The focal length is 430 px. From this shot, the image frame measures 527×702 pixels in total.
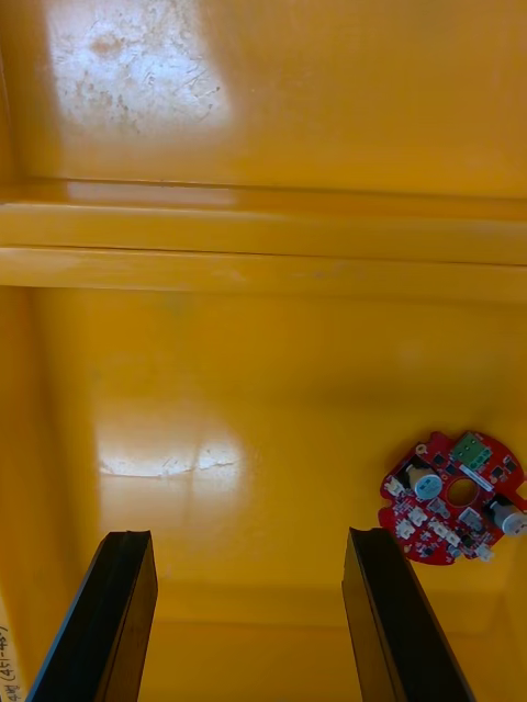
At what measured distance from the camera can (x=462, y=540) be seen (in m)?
0.264

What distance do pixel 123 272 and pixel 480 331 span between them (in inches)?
7.24

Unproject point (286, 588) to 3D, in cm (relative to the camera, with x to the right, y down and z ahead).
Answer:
(2.3, 17.4, 30.0)

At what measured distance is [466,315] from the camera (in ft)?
0.739

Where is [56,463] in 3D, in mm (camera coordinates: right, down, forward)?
(-120, 75, 262)

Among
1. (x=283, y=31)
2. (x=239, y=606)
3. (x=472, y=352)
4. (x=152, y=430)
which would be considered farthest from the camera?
(x=239, y=606)

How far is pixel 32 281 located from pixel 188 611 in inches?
10.66

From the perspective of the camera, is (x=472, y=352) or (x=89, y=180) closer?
(x=89, y=180)

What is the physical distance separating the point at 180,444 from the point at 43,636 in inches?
5.73

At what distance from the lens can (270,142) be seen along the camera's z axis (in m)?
0.197

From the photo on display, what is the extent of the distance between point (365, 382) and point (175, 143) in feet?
0.514

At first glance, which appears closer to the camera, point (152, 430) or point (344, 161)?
point (344, 161)

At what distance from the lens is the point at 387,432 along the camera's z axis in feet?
0.825

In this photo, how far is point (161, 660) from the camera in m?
0.306

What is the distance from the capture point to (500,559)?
28.7 centimetres

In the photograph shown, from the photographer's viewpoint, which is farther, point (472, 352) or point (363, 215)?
point (472, 352)

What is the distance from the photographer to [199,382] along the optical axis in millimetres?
242

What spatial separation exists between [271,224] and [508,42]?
0.137m

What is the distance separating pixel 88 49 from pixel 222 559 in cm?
30.0

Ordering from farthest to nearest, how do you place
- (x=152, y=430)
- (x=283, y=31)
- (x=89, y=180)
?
(x=152, y=430) → (x=89, y=180) → (x=283, y=31)

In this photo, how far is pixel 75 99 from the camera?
0.193 m

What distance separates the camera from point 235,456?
0.853ft

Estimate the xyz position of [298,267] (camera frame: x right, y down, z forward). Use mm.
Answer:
(16, -26, 154)
